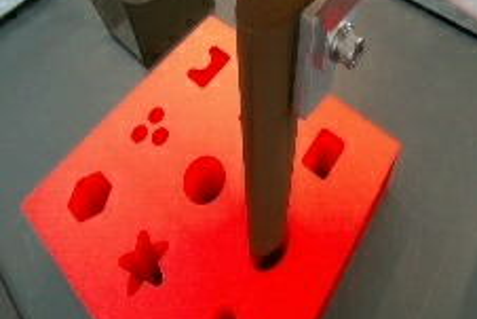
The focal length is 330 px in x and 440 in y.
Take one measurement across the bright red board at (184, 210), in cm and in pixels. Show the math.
True size: about 23.4 cm
Edges: (83, 142), (324, 306)
Size in the image = sqrt((324 - 83)^2 + (306 - 142)^2) = 292 px
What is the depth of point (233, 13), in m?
0.456
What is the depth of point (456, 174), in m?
0.322
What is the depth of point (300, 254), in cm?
24.3
